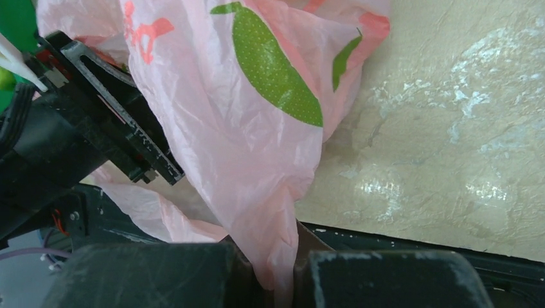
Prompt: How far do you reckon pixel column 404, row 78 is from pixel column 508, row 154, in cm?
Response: approx 9.5cm

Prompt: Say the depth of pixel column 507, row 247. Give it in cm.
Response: That's 21.9cm.

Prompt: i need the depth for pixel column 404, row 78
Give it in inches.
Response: Roughly 8.8in.

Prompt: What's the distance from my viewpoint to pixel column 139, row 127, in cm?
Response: Close to 17.4cm.

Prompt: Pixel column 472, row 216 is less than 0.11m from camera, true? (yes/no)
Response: no

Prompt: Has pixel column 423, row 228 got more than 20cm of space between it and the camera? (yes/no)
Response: yes

